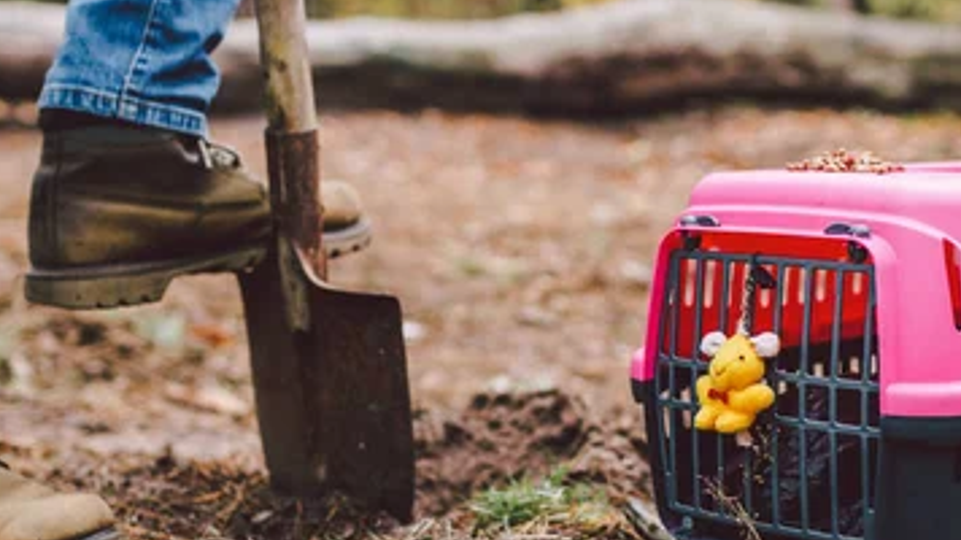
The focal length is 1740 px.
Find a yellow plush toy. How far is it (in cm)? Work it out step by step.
Location: (735, 382)
Opposite edges: (719, 430), (749, 336)
Size in pixels = √((749 − 719)² + (430 − 336)²) = 99 px
Physical size ≈ 7.3 cm
Distance from the camera = focal length × physical size ÷ size in pixels = 1740 × 7.3 ÷ 99 = 128.3 cm
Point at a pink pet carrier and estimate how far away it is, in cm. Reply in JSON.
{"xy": [929, 373], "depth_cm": 122.9}
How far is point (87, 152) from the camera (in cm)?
150.4
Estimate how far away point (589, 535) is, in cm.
150.4
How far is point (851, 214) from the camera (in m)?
1.261
